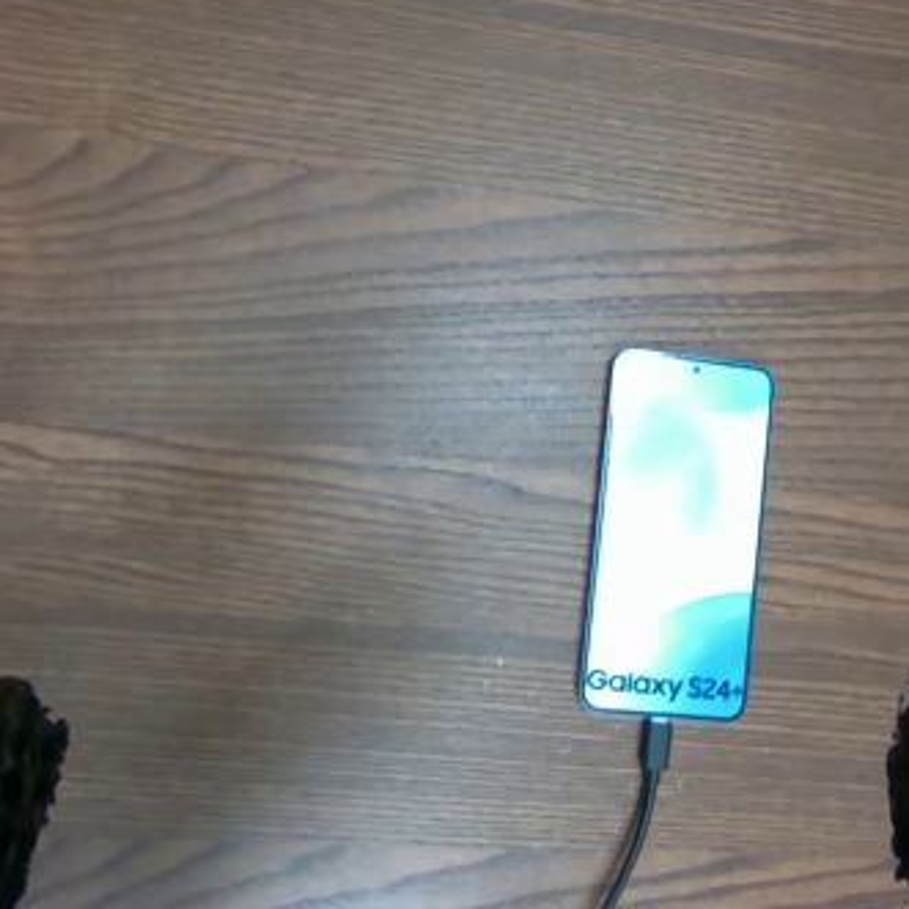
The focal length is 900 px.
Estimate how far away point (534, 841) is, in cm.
38.7
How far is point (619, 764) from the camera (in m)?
0.395
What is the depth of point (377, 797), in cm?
37.9
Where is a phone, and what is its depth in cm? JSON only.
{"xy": [687, 402], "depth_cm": 40.0}
